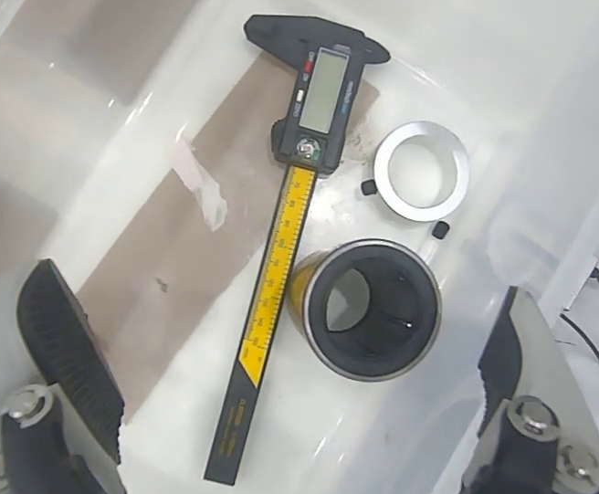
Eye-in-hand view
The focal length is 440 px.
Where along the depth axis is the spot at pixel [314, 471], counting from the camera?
8.6 inches from the camera.
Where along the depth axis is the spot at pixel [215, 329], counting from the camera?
8.6 inches from the camera.
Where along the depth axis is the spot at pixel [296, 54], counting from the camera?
8.7 inches from the camera.
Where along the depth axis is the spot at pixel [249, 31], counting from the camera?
8.6 inches from the camera.
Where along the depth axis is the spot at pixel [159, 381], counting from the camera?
8.5 inches from the camera.
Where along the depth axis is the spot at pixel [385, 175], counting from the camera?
8.4 inches from the camera.
